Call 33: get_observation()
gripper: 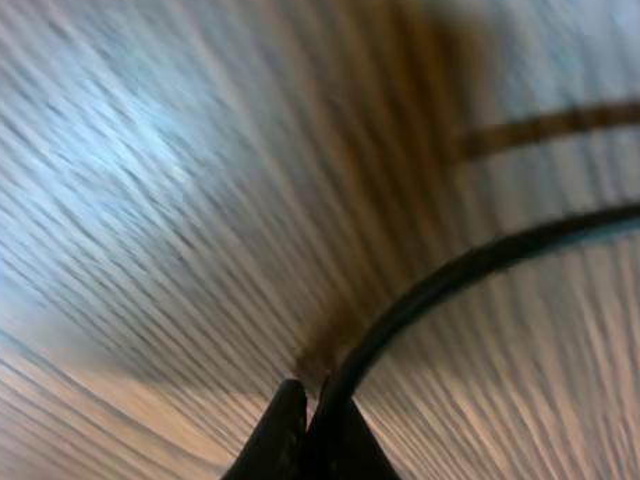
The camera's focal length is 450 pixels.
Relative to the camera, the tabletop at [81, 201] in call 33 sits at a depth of 7 centimeters.
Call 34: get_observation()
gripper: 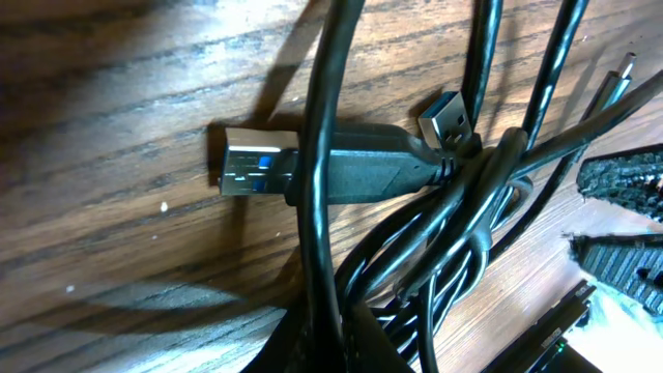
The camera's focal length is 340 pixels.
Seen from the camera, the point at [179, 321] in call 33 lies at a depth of 9 centimeters.
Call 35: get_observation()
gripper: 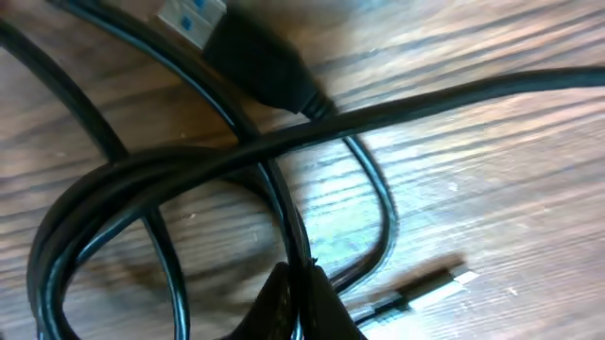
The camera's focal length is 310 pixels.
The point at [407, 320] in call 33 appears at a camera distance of 8 centimeters.
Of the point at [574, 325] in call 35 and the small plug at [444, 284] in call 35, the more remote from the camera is the point at [574, 325] in call 35.
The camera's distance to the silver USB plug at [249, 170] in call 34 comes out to 6 centimeters.
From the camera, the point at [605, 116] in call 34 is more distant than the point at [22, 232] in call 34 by 4 centimeters.
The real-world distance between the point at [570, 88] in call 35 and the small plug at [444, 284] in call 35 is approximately 9 centimeters.
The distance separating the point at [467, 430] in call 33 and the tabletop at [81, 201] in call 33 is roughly 10 centimeters.
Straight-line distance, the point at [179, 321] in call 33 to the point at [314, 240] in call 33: 3 centimeters.
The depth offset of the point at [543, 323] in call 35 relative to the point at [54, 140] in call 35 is 6 centimeters.
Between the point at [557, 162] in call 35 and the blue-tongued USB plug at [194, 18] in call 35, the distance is 12 centimeters.
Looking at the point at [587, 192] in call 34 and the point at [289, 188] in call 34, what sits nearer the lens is the point at [289, 188] in call 34.
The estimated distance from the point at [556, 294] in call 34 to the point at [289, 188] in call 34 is 50 centimeters.
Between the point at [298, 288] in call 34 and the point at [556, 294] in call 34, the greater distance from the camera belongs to the point at [556, 294] in call 34.
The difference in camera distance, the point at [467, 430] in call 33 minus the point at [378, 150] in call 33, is 4 centimeters.
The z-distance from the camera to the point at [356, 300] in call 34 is 8 centimeters.
